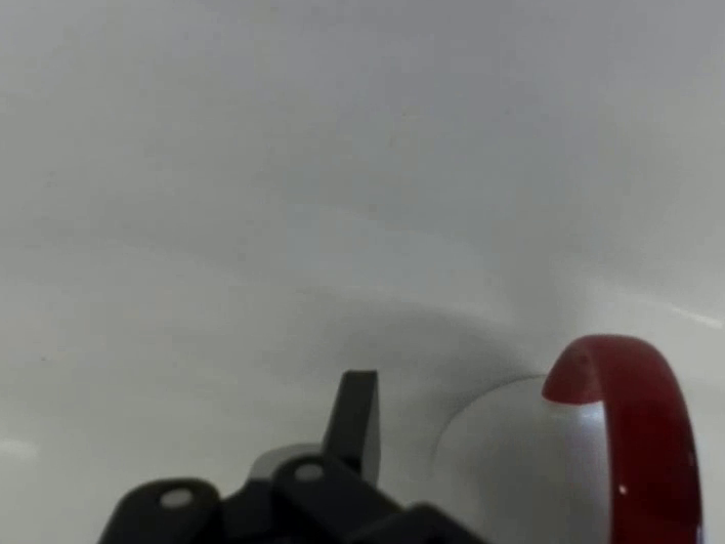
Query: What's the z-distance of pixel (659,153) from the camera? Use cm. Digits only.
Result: 18.3
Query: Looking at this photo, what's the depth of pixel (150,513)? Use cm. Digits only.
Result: 10.6
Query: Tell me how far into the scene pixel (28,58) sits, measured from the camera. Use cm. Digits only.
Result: 18.6
